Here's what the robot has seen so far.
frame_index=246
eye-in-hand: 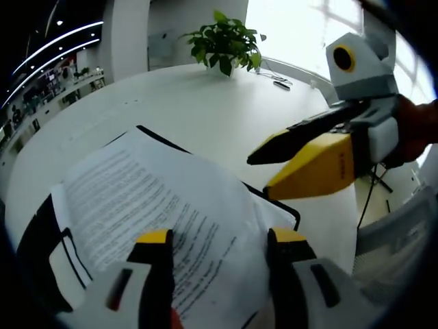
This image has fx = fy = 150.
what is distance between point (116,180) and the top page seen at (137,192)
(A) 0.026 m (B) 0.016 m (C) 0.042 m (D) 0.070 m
(C) 0.042 m
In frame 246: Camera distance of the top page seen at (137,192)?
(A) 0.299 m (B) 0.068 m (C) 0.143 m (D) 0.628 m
(C) 0.143 m
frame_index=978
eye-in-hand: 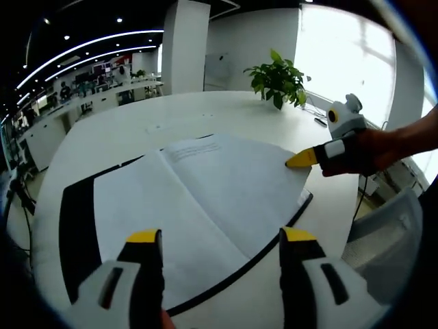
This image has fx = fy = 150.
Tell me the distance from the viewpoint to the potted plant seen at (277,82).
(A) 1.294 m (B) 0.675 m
(B) 0.675 m
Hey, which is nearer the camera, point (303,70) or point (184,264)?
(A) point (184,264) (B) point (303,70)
(A) point (184,264)
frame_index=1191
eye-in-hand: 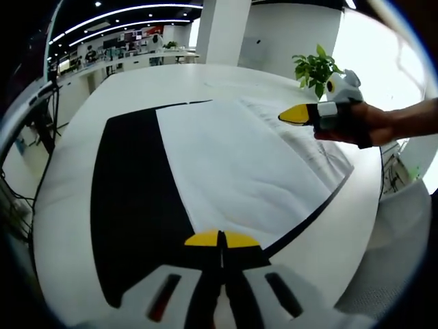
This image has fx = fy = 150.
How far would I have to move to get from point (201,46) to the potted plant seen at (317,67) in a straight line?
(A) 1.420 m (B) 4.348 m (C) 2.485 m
(C) 2.485 m
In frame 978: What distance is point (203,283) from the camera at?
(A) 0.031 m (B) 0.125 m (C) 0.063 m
(B) 0.125 m
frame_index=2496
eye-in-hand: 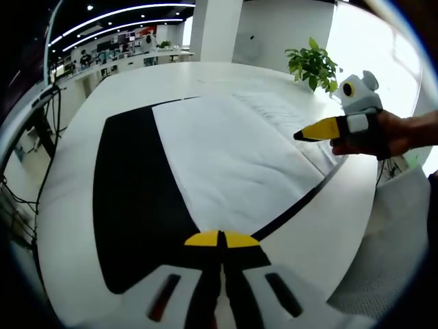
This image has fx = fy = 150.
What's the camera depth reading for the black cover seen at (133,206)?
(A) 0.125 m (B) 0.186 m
(A) 0.125 m
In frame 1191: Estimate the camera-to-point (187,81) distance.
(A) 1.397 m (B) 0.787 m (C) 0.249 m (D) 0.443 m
(D) 0.443 m
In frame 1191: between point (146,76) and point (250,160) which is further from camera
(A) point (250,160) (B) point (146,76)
(B) point (146,76)
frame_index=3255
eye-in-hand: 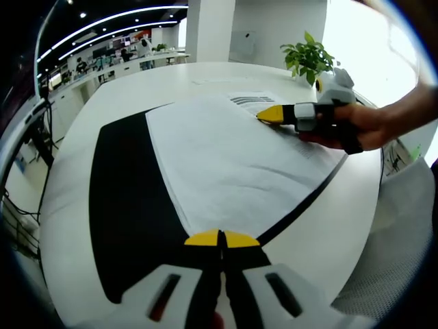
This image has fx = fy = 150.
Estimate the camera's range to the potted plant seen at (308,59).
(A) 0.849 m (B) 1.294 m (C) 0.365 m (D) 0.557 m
(D) 0.557 m
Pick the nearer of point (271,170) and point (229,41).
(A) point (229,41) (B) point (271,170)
(B) point (271,170)
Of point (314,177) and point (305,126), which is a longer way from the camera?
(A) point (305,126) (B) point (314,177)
(A) point (305,126)
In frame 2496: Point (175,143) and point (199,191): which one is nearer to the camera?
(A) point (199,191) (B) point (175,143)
(A) point (199,191)
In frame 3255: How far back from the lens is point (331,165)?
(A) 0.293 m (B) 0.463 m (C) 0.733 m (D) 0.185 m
(D) 0.185 m
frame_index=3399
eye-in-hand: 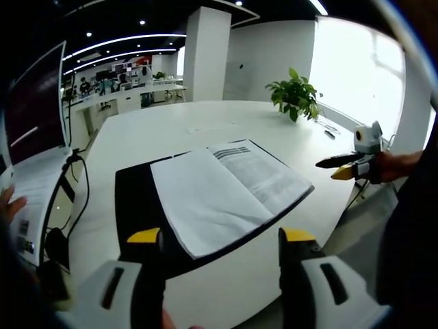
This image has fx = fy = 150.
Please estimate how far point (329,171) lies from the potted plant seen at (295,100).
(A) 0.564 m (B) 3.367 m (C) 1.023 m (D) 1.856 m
(A) 0.564 m
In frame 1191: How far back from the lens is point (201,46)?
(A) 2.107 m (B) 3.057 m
(A) 2.107 m
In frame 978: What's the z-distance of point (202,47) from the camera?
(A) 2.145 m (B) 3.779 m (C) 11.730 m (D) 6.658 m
(A) 2.145 m
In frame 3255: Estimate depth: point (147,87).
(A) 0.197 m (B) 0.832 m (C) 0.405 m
(C) 0.405 m
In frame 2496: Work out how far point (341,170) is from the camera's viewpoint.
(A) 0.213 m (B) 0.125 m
(A) 0.213 m
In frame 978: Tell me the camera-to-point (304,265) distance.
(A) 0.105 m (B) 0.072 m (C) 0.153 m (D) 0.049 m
(D) 0.049 m
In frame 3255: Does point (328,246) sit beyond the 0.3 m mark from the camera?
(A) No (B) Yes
(A) No
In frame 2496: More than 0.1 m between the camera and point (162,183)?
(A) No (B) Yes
(B) Yes
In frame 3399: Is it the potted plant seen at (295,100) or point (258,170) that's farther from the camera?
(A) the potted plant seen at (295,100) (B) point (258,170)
(A) the potted plant seen at (295,100)
